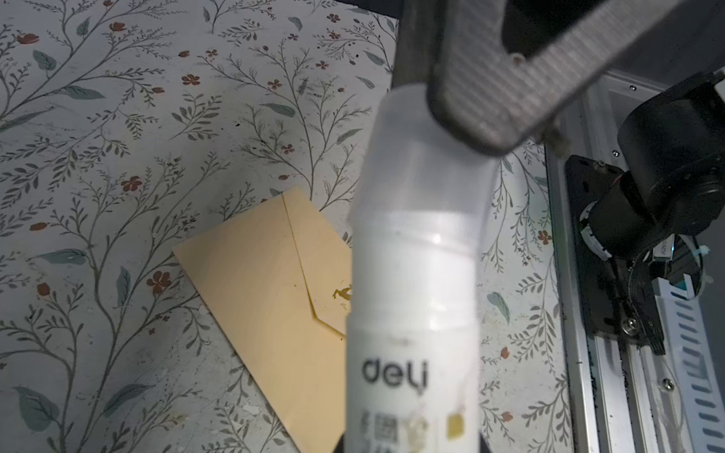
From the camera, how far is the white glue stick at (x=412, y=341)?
6.0 centimetres
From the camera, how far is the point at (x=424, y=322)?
6.0 centimetres
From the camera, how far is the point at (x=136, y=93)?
39.0 centimetres
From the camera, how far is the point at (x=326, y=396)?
25.8 centimetres
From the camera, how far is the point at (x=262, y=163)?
36.3 centimetres
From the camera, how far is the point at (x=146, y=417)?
24.9 centimetres
